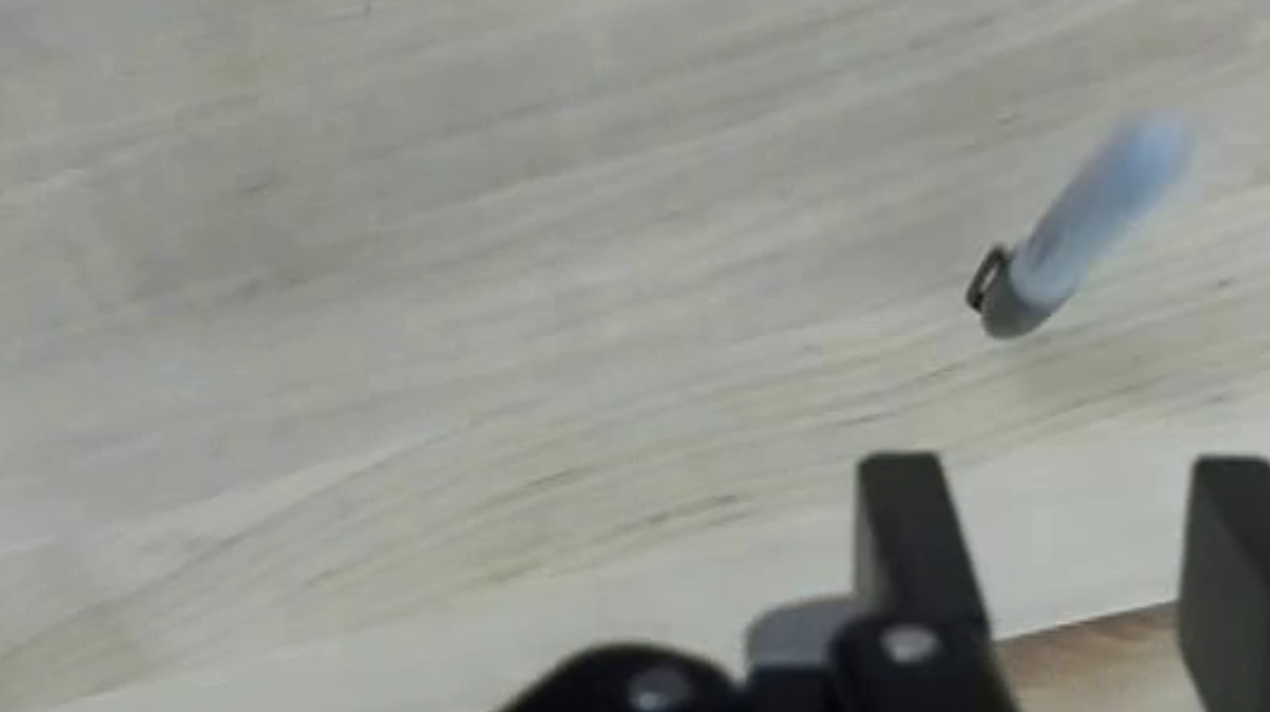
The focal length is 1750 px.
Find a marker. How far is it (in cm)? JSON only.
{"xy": [1094, 222], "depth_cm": 35.2}
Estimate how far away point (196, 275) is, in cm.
40.7
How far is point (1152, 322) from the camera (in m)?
0.367
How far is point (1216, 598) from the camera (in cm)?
16.4
